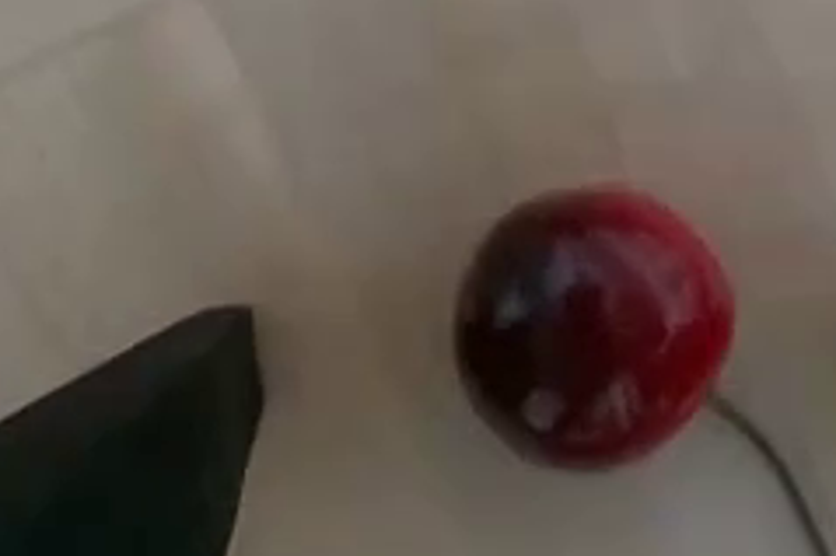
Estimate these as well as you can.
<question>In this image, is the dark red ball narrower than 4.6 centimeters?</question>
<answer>yes</answer>
